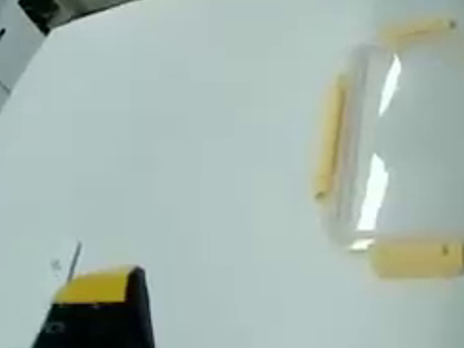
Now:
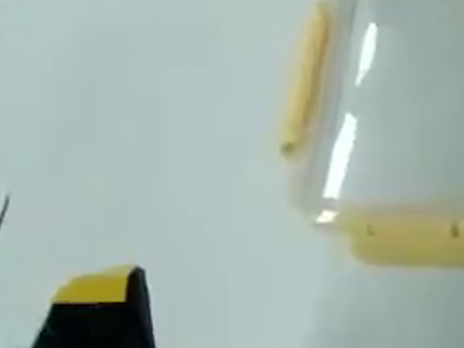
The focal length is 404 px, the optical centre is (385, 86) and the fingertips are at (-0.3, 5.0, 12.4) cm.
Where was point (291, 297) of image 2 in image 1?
[326, 308]
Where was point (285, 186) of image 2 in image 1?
[318, 224]
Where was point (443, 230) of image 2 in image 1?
[436, 249]
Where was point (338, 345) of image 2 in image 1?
[362, 341]
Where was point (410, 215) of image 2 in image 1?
[411, 239]
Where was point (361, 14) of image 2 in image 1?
[372, 79]
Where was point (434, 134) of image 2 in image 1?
[431, 177]
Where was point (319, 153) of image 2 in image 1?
[344, 196]
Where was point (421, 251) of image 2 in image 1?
[419, 266]
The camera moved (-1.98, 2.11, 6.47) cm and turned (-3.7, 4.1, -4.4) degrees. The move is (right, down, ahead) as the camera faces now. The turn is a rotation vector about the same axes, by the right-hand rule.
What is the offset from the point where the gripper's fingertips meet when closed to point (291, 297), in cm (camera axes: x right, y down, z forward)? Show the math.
Same point in image 1: (326, 308)
Lens distortion: too large to triangulate
Depth ≈ 18.2 cm
Right of the camera ≈ -4.8 cm
Down from the camera ≈ 10.8 cm
Offset = (right, down, depth) - fingertips = (-4.8, 10.8, 18.2) - (-0.3, 5.0, 12.4) = (-4.5, 5.8, 5.8) cm
Between the fingers? no
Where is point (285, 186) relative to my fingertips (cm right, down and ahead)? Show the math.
Same point in image 1: (318, 224)
Lens distortion: small
Corrected for the turn = (318, 224) rotated by (3.7, -4.1, 4.4) degrees = (280, 191)
Parallax in x = 280 - 285 = -5 px, too small to triangulate
Depth ≈ 22.1 cm
Right of the camera ≈ -5.7 cm
Down from the camera ≈ 5.7 cm
Offset = (right, down, depth) - fingertips = (-5.7, 5.7, 22.1) - (-0.3, 5.0, 12.4) = (-5.4, 0.7, 9.7) cm
Between the fingers? no
